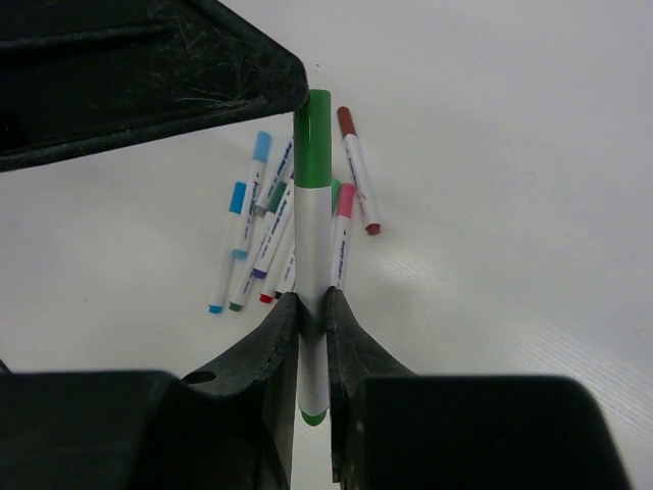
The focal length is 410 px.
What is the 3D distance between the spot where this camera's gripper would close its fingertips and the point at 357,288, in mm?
180

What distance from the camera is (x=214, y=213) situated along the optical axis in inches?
14.93

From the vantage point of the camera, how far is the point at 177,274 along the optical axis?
0.374 m

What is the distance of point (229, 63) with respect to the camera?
100 mm

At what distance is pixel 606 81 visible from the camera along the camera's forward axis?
31.2cm

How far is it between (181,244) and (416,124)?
24.2 centimetres

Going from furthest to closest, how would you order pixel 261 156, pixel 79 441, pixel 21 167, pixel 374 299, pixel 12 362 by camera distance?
pixel 12 362, pixel 261 156, pixel 374 299, pixel 21 167, pixel 79 441

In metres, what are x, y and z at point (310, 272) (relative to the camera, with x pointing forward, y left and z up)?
(0.136, 0.006, -0.008)

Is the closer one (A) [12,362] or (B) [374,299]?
(B) [374,299]

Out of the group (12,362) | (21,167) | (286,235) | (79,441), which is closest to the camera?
(79,441)

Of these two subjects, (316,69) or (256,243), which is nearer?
(256,243)

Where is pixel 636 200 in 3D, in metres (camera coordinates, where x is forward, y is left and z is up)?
(0.287, -0.222, 0.034)

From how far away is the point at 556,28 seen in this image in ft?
1.092

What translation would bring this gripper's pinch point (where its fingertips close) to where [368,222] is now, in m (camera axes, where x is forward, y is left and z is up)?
(0.181, -0.038, 0.040)

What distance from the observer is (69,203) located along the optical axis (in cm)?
43.2

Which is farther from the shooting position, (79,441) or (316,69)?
(316,69)

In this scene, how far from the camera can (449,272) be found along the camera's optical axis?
310 millimetres

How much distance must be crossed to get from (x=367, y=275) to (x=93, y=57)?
0.258m

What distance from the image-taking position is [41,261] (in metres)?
0.423

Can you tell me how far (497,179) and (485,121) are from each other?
0.168 ft

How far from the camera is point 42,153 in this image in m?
0.089

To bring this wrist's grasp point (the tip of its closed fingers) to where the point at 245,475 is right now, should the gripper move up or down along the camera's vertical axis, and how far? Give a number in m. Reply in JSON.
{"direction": "down", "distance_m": 0.018}

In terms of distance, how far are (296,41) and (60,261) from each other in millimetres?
333

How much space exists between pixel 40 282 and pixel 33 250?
3.9 cm

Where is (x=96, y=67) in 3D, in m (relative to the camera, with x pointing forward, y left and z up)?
(0.094, 0.055, 0.043)

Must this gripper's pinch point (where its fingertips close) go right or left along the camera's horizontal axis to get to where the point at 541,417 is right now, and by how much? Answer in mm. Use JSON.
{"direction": "right", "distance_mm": 22}

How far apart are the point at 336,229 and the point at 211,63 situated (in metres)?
0.247
